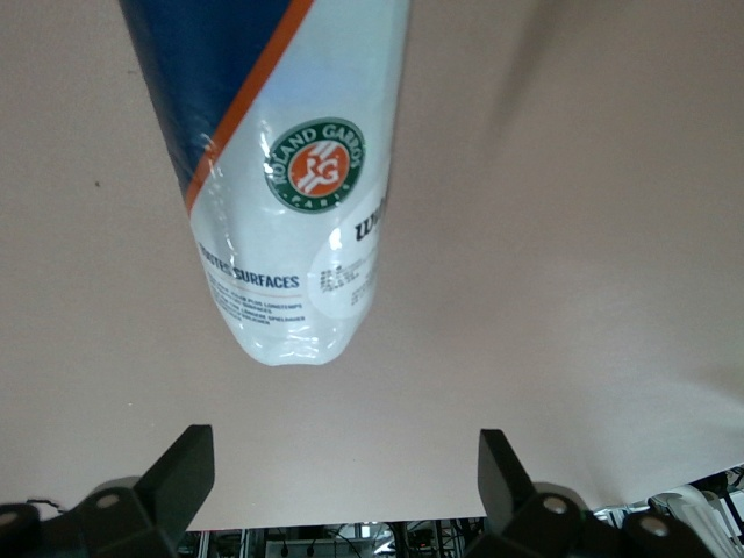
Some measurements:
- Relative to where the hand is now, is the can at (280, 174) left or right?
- Left.
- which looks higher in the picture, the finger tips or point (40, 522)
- The finger tips.
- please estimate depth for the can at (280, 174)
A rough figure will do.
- 5in.
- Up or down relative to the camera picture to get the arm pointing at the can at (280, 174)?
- Up.
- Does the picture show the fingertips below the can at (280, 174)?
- Yes.
